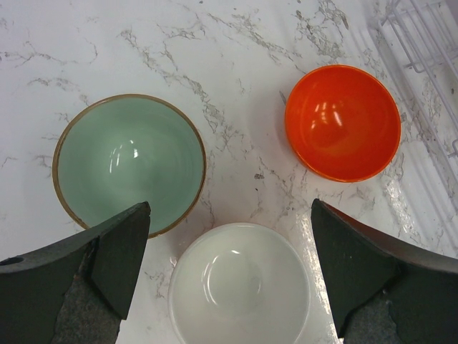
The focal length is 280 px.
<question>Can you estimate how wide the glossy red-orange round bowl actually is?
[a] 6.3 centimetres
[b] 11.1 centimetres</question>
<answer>[b] 11.1 centimetres</answer>
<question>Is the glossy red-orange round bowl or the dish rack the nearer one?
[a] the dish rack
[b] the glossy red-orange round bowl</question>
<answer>[b] the glossy red-orange round bowl</answer>
